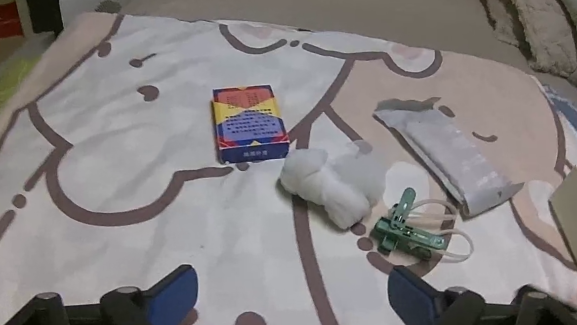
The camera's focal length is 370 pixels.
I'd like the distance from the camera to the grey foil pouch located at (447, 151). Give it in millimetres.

The camera is 323 millimetres from the grey foil pouch located at (447, 151).

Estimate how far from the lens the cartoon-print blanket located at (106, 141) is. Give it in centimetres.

Looks like 29.6 centimetres.

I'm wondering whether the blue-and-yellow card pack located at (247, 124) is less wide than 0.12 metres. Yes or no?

Yes.

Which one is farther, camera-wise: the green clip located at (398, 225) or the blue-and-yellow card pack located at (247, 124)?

The blue-and-yellow card pack, I'd say.

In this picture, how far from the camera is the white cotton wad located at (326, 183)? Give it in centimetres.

The depth is 26.2 centimetres.

